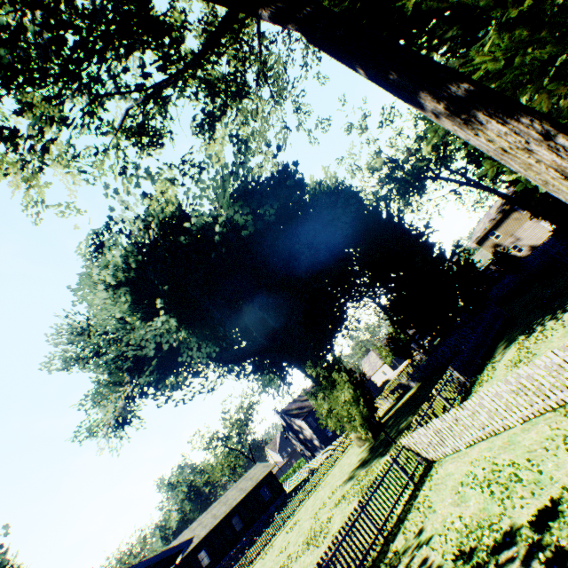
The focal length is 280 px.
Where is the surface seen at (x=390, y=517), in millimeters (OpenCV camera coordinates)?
(3992, 8730, 10602)

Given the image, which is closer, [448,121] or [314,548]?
[448,121]

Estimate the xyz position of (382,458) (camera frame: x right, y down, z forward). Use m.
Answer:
(6.66, 11.74, 19.12)

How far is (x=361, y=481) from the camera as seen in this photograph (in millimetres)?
18016

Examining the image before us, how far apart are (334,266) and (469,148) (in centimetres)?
1718

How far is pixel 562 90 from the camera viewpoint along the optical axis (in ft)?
24.0

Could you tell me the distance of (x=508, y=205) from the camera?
137ft

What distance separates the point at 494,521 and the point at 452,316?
87.5 ft

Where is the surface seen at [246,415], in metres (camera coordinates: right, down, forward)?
(-8.75, 30.57, 65.88)

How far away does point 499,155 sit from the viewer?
3.85m

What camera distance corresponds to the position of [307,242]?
990 inches

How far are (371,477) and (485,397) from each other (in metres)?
11.3

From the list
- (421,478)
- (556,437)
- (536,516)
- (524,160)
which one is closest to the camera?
(524,160)

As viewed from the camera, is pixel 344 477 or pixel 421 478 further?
pixel 344 477

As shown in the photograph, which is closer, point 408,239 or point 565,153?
point 565,153

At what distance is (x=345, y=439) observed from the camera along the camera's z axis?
36.3 m

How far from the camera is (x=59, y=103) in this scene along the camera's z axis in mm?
5910

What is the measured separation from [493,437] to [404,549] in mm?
4564

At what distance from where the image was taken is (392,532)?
998 cm

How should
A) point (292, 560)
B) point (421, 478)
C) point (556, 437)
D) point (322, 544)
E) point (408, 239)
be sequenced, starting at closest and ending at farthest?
point (556, 437) < point (421, 478) < point (322, 544) < point (292, 560) < point (408, 239)

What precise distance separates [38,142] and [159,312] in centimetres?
1652

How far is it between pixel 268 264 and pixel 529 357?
18318 millimetres

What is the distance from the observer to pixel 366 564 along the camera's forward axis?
9.67 metres
